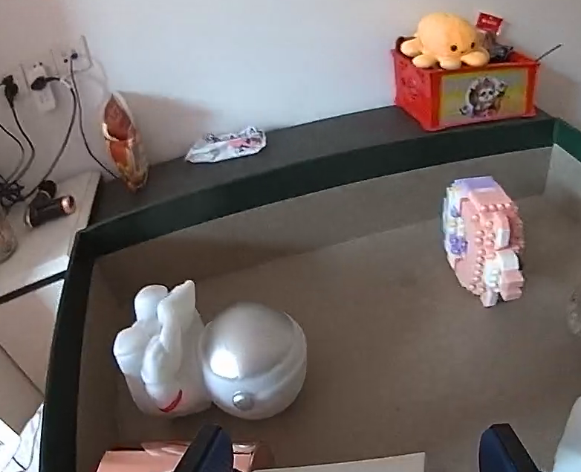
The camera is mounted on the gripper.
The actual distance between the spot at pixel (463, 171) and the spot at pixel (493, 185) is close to 5.5 cm.
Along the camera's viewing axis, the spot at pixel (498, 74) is 99.2 cm out.
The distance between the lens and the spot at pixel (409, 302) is 21.3 cm.
